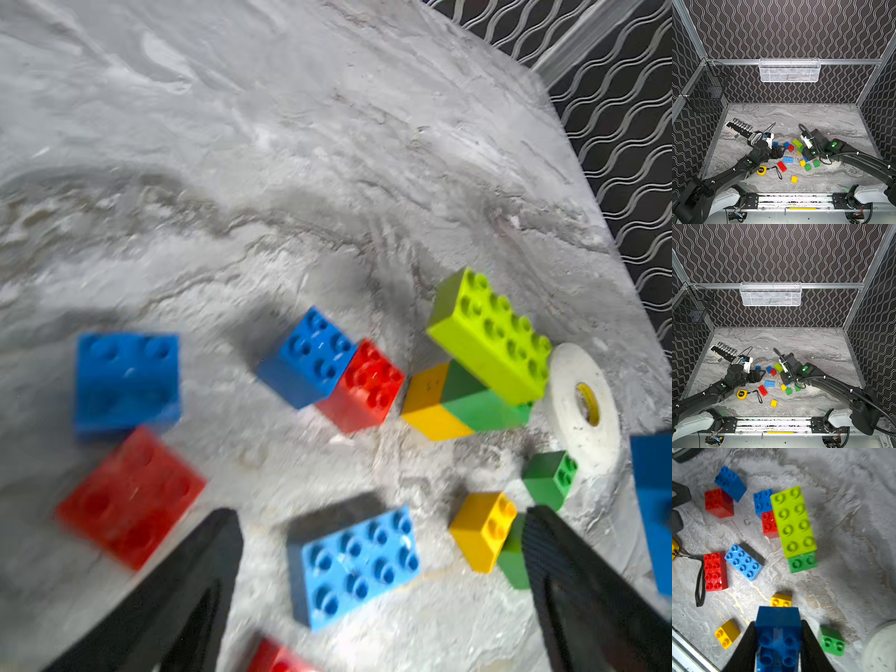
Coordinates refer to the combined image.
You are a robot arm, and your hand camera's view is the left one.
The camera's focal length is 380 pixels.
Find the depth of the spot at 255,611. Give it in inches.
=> 7in, roughly.
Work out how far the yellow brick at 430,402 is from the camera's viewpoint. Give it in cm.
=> I'd say 23cm.
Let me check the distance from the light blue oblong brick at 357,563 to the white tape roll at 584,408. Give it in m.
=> Around 0.30m.
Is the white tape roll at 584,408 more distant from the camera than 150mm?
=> yes
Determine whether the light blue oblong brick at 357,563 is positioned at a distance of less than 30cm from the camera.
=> yes
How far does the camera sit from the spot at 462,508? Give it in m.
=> Estimated at 0.24m.
